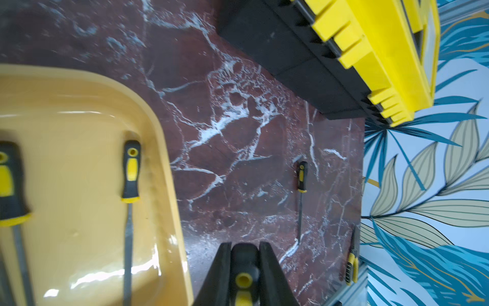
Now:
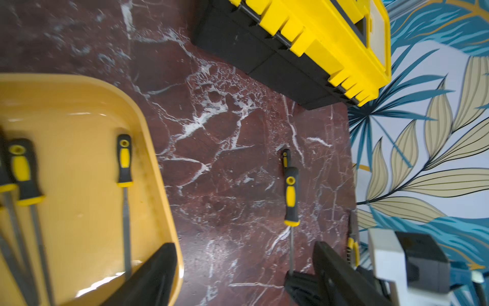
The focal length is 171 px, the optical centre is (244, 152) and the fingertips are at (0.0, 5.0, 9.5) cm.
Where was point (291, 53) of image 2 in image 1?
[338, 63]
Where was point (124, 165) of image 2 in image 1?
[130, 178]
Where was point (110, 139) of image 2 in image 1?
[116, 145]
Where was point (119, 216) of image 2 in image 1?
[121, 235]
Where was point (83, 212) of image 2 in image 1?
[79, 231]
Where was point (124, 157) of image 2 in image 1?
[131, 169]
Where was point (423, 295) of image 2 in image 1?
out of view
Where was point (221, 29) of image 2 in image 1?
[257, 22]
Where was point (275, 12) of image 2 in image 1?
[335, 15]
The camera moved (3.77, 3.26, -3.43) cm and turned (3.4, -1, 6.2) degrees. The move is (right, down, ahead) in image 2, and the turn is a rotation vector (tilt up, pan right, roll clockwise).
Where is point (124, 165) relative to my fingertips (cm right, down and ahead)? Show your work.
Match in image 1: (130, 178)
Lens distortion: small
Without the rotation = (130, 178) rotated by (-3.4, 1, -6.2) degrees = (137, 200)
Shift in y = 200 - 165 = 35 px
Pixels from centre = 200 - 152 = 48 px
Depth = (focal length · move down - pixels from centre · move ahead) / shift = (171 · 3.26 - 48 · (-3.43)) / 35 = (557.46 - (-164.64)) / 35 = 722.1 / 35 = 20.6 cm
Right of the camera = (x - centre x) · depth / focal length = (124 - 244) · 20.6 / 171 = -14.5 cm
Down from the camera = (y - centre y) · depth / focal length = (165 - 152) · 20.6 / 171 = 1.6 cm
From the fingertips = (right, down, depth) - fingertips = (-14.5, 1.6, 20.6) - (0.0, 5.0, 9.5) = (-14.5, -3.4, 11.1) cm
Is that point where the fingertips would close? no
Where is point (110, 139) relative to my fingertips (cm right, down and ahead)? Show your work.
Match in image 1: (116, 145)
Lens distortion: small
Without the rotation = (116, 145) rotated by (-3.4, 1, -6.2) degrees = (121, 169)
Shift in y = 169 - 139 = 30 px
Pixels from centre = 169 - 152 = 17 px
Depth = (focal length · move down - pixels from centre · move ahead) / shift = (171 · 3.26 - 17 · (-3.43)) / 30 = (557.46 - (-58.31)) / 30 = 615.77 / 30 = 20.5 cm
Right of the camera ≈ -16.0 cm
Down from the camera ≈ -1.4 cm
From the fingertips = (right, down, depth) - fingertips = (-16.0, -1.4, 20.5) - (0.0, 5.0, 9.5) = (-16.0, -6.4, 11.0) cm
Is that point where the fingertips would close? no
